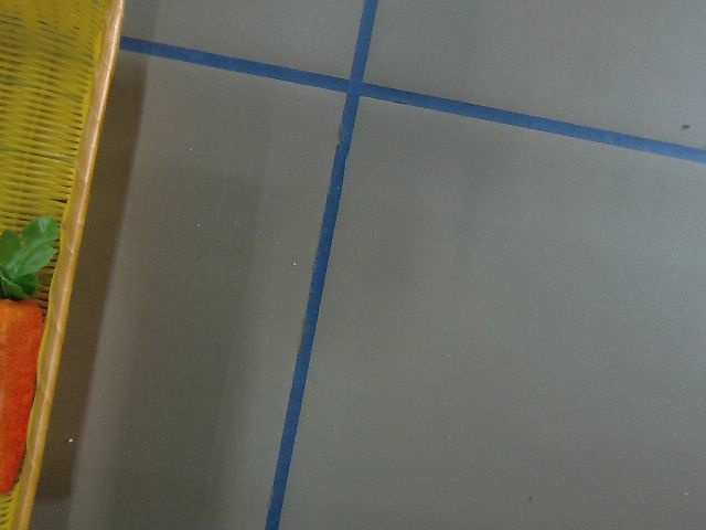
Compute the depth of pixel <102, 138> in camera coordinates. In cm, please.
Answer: approximately 37.9 cm
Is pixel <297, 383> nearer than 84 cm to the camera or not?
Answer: yes
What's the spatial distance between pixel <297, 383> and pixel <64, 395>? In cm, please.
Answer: approximately 17.4 cm
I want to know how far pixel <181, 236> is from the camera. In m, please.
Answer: approximately 0.383 m
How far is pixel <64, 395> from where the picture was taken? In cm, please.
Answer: approximately 38.1 cm
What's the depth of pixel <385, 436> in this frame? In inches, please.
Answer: approximately 15.4 in
